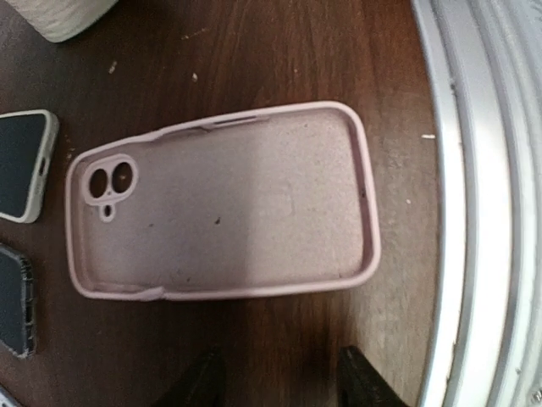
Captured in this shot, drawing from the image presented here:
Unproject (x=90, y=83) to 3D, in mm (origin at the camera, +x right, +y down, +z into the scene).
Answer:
(-122, -83, 144)

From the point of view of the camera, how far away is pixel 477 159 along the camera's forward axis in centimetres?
11.1

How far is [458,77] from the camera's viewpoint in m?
0.115

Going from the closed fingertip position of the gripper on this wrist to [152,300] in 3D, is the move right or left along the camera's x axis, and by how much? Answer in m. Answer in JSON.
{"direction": "left", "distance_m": 0.062}

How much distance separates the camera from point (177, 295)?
12.0cm

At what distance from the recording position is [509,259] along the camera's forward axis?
104 mm

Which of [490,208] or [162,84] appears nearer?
[490,208]

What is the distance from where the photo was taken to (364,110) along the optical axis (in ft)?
0.396

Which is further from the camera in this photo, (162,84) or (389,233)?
(162,84)

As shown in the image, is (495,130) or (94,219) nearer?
(495,130)

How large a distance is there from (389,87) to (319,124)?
0.130 feet

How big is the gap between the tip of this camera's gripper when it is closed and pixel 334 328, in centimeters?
3.1

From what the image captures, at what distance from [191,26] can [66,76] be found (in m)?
0.102

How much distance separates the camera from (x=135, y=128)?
0.135 m

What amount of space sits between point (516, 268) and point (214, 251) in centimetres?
14.4

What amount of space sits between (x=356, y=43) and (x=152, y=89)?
0.110 meters

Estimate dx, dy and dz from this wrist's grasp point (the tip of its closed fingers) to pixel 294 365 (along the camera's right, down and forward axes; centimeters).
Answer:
(0.6, 1.4, 2.1)

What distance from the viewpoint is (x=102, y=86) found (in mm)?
142

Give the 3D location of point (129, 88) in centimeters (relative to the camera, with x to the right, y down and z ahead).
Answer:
(-8.5, -7.1, 13.8)

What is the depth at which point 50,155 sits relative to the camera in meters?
0.139

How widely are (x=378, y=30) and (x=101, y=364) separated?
0.239m

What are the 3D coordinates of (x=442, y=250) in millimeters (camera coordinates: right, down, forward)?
(72, 17, 111)

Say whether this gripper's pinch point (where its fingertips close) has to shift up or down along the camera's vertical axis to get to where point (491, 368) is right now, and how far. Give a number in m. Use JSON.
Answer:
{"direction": "down", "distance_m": 0.024}

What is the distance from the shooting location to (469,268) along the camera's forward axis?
0.352 feet
